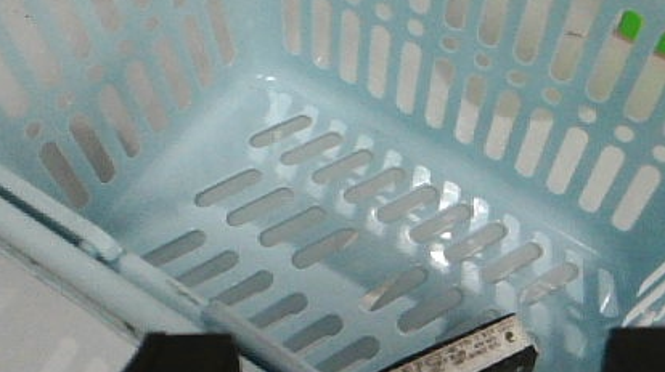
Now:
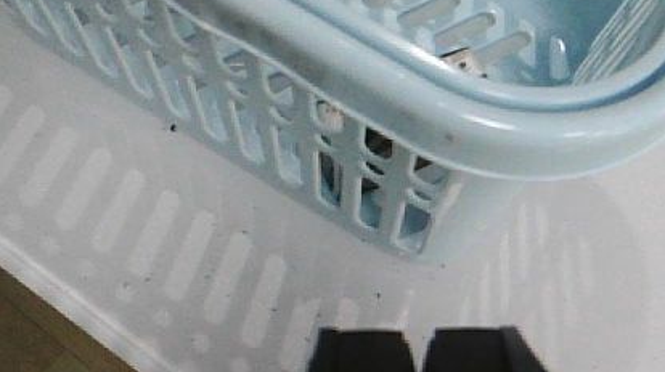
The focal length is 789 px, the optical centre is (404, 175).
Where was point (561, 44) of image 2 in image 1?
[609, 276]
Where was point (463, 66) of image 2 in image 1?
[509, 334]
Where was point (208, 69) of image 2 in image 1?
out of view
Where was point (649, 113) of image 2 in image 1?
out of view
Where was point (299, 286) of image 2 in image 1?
out of view
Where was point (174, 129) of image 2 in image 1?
out of view
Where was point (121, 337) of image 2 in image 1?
out of view
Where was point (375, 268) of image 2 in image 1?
out of view
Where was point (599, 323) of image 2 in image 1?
out of view
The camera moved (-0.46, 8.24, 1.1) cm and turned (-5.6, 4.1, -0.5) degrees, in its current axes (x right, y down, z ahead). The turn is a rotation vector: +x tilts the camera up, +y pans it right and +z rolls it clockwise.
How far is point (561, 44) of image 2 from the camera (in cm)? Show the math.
Same point in image 1: (609, 276)
Lens distortion: small
Without the rotation = (609, 276) rotated by (5.6, -4.1, 0.5) degrees = (548, 199)
Disparity in y = 199 - 44 = 155 px
Pixels from centre = 199 - 175 = 24 px
Depth = (focal length * move down - pixels from centre * move ahead) / disparity = (789 * 8.24 - 24 * 1.1) / 155 = (6501.36 - 26.4) / 155 = 6474.96 / 155 = 41.8 cm
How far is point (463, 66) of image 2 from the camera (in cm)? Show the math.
Same point in image 1: (509, 334)
Lens distortion: small
Without the rotation = (509, 334) rotated by (5.6, -4.1, 0.5) degrees = (450, 255)
Disparity in y = 255 - 66 = 189 px
Pixels from centre = 255 - 175 = 80 px
Depth = (focal length * move down - pixels from centre * move ahead) / disparity = (789 * 8.24 - 80 * 1.1) / 189 = (6501.36 - 88) / 189 = 6413.36 / 189 = 33.9 cm
